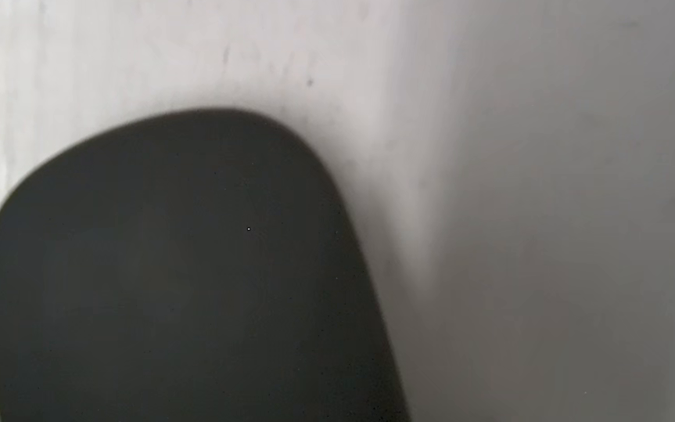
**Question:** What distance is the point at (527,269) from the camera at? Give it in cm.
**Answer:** Approximately 9.0 cm.

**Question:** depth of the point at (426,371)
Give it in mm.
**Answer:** Approximately 91 mm.

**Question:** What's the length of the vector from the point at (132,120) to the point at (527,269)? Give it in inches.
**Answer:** Approximately 2.5 in.

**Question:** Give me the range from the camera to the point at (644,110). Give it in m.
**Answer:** Approximately 0.087 m.

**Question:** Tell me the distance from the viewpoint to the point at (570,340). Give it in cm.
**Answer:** Approximately 9.4 cm.

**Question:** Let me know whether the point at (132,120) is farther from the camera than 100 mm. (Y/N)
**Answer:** N.

